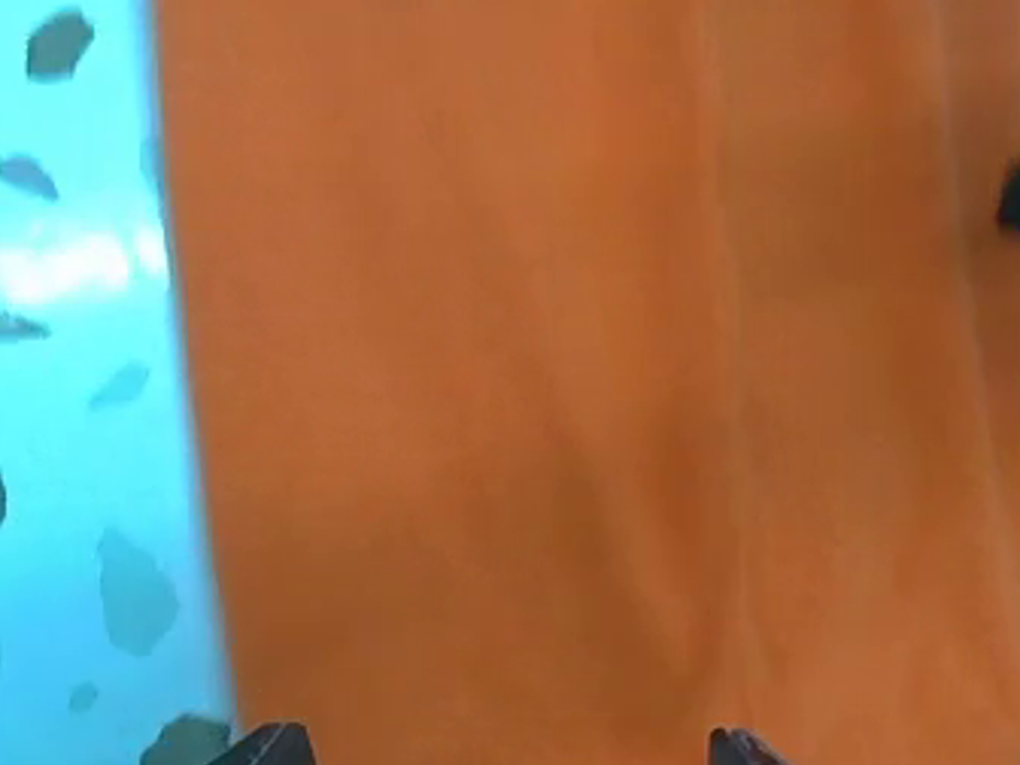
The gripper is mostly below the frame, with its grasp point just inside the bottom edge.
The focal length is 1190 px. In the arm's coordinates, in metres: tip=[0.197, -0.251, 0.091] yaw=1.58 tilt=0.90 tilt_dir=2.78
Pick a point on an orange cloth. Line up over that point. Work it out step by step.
Orange cloth: pixel (608, 311)
Where the gripper would land: (346, 678)
Gap right in the image ≈ 0.054 m
Gap up in the image ≈ 0.073 m
Image right, in the arm's axes = (cos(yaw), sin(yaw)) = (cos(1.58), sin(1.58)) = (-0.009, 1.000)
Image up, in the arm's axes = (-sin(yaw), cos(yaw)) = (-1.000, -0.009)
Move = gap right × image right + gap up × image up = 0.054 × (-0.009, 1.000) + 0.073 × (-1.000, -0.009) = (-0.073, 0.053) m
Target = tip + move = (0.197, -0.251) + (-0.073, 0.053) = (0.124, -0.198) m
Distance to move = √((-0.073)² + 0.053²) = 0.090 m
Lined up before the move (within 0.02 m)? 0.090 ≥ 0.02, so no
